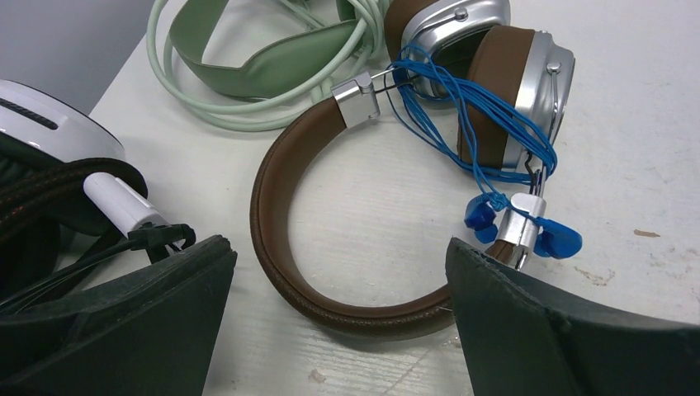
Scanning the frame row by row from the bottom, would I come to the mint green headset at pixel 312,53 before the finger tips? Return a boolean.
False

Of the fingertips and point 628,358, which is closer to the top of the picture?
The fingertips

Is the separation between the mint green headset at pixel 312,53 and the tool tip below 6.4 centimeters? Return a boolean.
False

